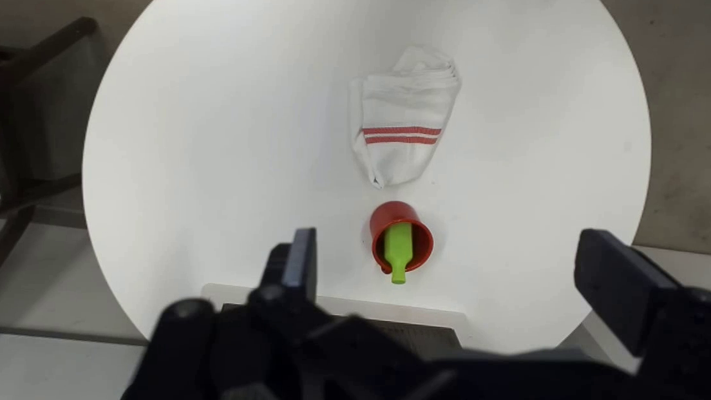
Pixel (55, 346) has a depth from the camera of 103 cm.
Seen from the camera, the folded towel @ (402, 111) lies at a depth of 68 cm.
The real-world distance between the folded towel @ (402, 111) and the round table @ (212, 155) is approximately 29 cm.
